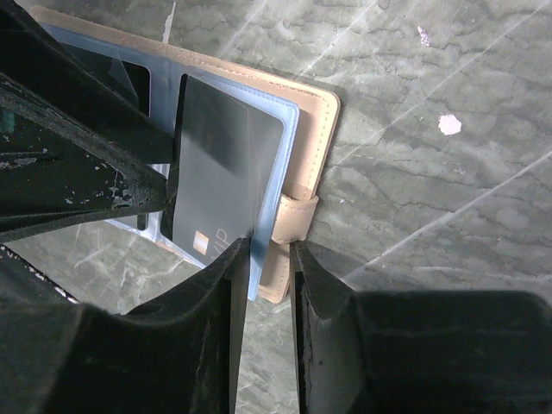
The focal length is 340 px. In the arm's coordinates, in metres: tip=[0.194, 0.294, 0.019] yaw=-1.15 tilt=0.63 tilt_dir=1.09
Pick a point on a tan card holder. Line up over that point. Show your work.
Tan card holder: at (319, 103)
Going straight down, the gripper lands at: (275, 242)
Offset right in the image: about 0.016 m
Offset up in the image: about 0.060 m
Image right, in the arm's axes = (cos(yaw), sin(yaw)) = (cos(-1.15), sin(-1.15)) = (0.408, -0.913)
Image up, in the arm's axes = (-sin(yaw), cos(yaw)) = (0.913, 0.408)
Move = offset right * image right + offset up * image up = 0.016 * (0.408, -0.913) + 0.060 * (0.913, 0.408) = (0.061, 0.010) m
New position = tip + move = (0.194, 0.294) + (0.061, 0.010) = (0.255, 0.304) m
Length of the move = sqrt(0.061^2 + 0.010^2) = 0.062 m
Lined up before moving (within 0.02 m)? 0.062 >= 0.02, so no
